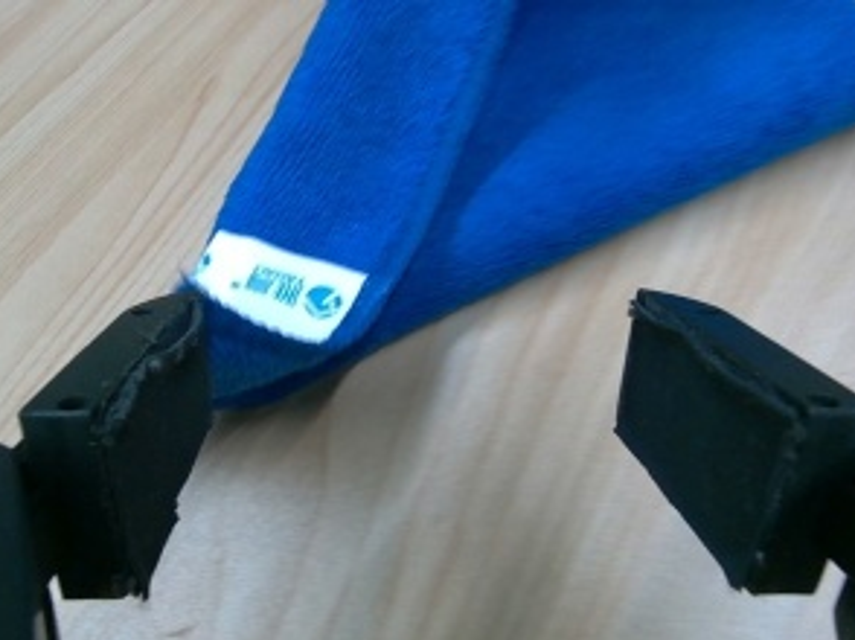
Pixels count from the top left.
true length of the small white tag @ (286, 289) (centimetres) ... 3
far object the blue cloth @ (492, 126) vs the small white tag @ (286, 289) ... blue cloth
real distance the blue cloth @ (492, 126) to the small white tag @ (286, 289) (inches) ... 3
